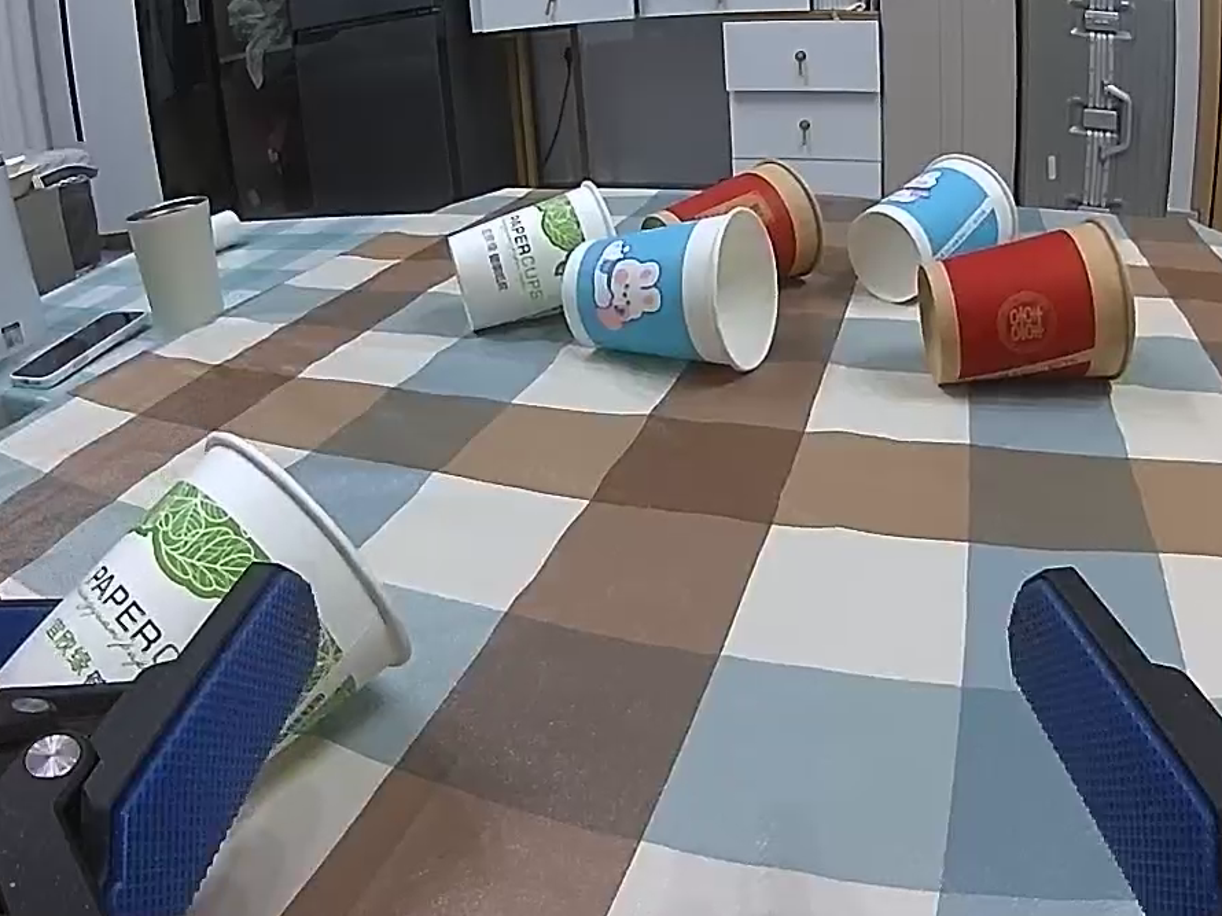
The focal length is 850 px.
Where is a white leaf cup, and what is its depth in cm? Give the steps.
Pixel: (521, 252)
Endpoints: (518, 209), (557, 312)
Size in pixels = √((557 − 518)² + (312 − 209)²) = 110 px
Actual size ≈ 5.9 cm
Distance from the camera = focal length × actual size / size in pixels = 850 × 5.9 / 110 = 45.6 cm
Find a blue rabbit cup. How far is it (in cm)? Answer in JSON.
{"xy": [673, 289], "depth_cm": 36.2}
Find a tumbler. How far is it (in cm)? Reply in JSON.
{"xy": [175, 258], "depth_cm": 68.4}
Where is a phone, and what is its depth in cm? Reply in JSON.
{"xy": [74, 344], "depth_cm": 74.5}
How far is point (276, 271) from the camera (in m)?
0.913
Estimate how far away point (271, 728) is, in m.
0.091
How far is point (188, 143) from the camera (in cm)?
255.0
